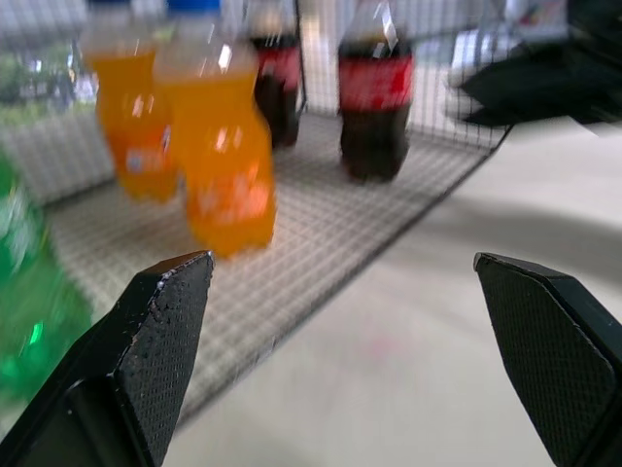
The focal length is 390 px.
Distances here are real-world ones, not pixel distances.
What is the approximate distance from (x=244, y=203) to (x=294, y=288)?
6.2 cm

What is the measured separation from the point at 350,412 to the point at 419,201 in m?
0.194

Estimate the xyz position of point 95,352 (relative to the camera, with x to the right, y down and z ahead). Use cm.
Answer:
(-3.3, 1.8, 5.9)

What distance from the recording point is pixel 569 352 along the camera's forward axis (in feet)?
0.219

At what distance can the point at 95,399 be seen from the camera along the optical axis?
56mm

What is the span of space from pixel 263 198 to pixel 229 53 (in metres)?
0.087

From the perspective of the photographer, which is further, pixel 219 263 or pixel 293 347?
pixel 219 263

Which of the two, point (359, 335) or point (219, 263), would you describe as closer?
point (359, 335)

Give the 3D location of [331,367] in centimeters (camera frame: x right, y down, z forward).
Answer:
(1.1, 6.7, 19.2)

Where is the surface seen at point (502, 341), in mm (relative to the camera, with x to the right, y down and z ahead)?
(46, 25, 91)

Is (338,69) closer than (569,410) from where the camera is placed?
No

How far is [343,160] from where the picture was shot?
0.344m

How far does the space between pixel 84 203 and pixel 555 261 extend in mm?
377

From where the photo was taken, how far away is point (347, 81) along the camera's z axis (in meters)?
0.300

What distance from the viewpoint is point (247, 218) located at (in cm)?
24.9

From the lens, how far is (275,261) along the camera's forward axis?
10.45 inches

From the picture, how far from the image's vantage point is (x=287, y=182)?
36.2 centimetres

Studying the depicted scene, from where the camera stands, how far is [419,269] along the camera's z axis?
0.248 meters

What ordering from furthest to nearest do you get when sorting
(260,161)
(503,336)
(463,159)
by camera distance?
(463,159) → (260,161) → (503,336)

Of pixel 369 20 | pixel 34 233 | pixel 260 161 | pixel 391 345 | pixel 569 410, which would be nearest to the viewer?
pixel 569 410

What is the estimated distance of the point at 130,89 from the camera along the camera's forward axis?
0.272 meters

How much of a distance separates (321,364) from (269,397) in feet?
0.100
